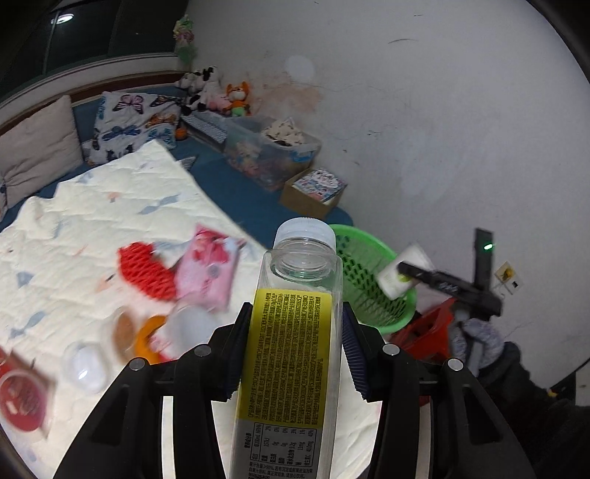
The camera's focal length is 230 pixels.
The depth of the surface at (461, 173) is 69.1 cm.
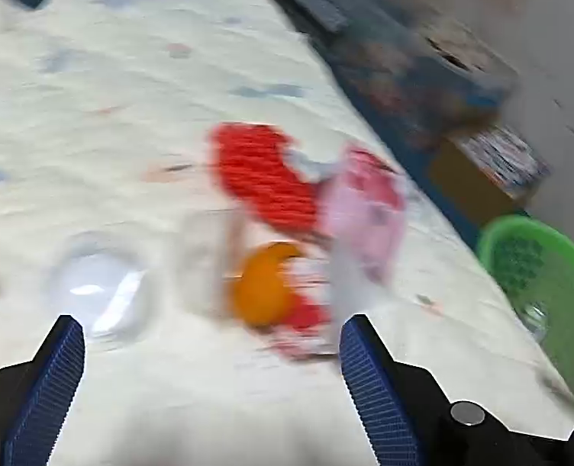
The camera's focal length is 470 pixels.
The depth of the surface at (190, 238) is 30.0 cm.
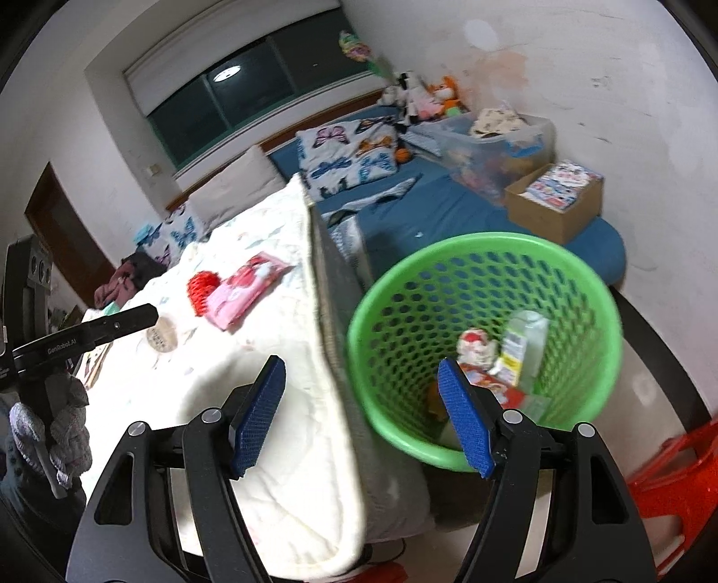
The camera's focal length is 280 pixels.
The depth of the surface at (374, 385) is 25.1 cm.
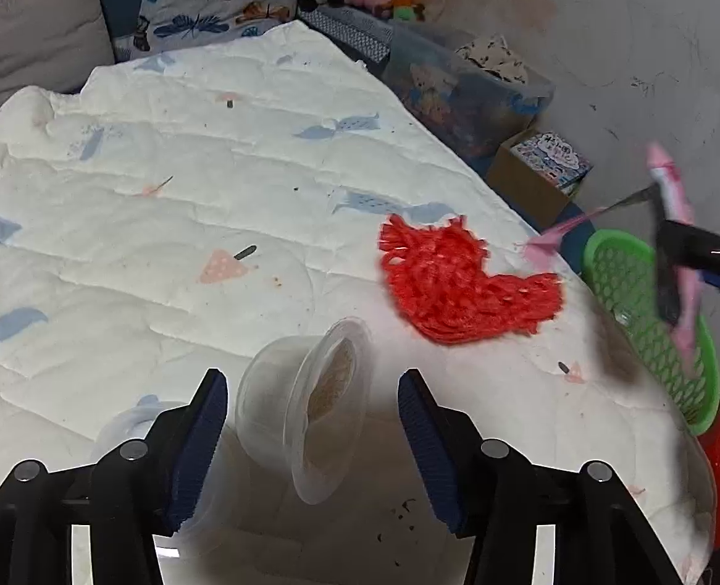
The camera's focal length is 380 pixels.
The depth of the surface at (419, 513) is 14.6 cm.
